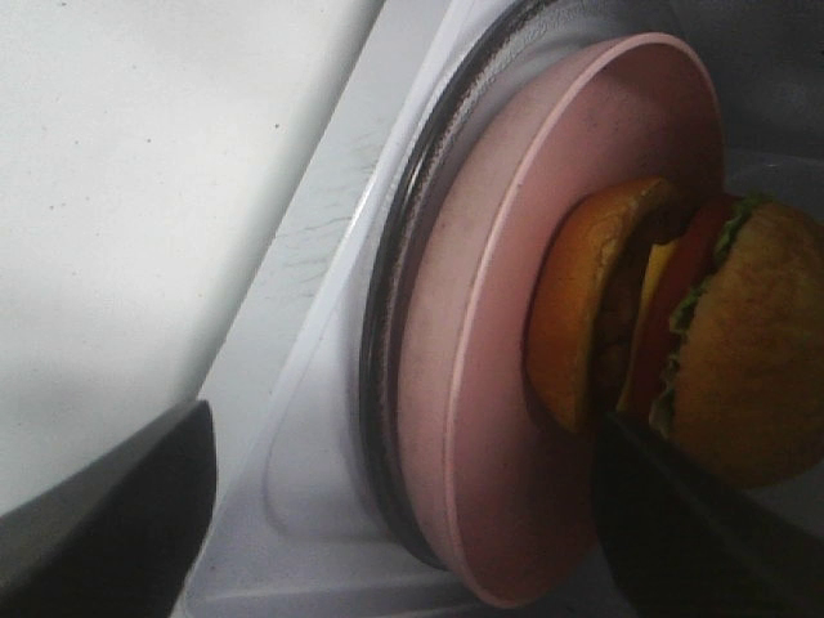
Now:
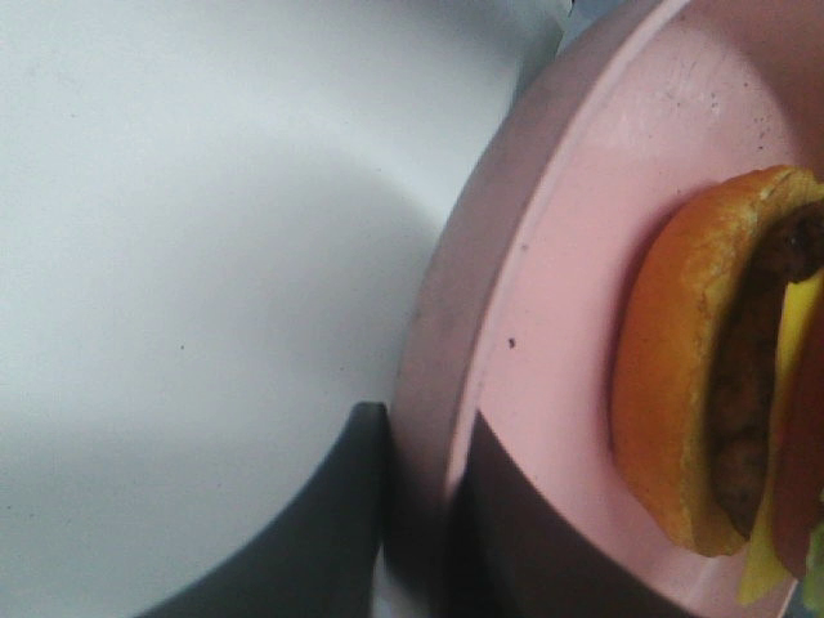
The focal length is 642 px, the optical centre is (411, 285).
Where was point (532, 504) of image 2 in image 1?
on the gripper
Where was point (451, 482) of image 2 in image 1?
moved
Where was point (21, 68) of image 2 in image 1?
out of view
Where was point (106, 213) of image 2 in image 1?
out of view
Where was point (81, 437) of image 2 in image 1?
out of view
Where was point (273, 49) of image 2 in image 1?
out of view
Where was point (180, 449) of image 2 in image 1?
out of view
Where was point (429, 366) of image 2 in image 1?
moved
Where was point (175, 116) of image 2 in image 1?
out of view
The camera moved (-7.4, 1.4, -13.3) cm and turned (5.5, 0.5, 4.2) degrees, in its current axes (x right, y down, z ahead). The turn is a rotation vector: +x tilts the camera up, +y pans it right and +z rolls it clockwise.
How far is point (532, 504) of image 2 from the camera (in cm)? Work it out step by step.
In image 1: it moves with the camera, so can't triangulate
Depth by eye ≈ 8.5 cm
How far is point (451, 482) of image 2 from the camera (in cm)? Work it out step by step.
In image 1: it moved, so can't triangulate
Depth by eye ≈ 8.8 cm
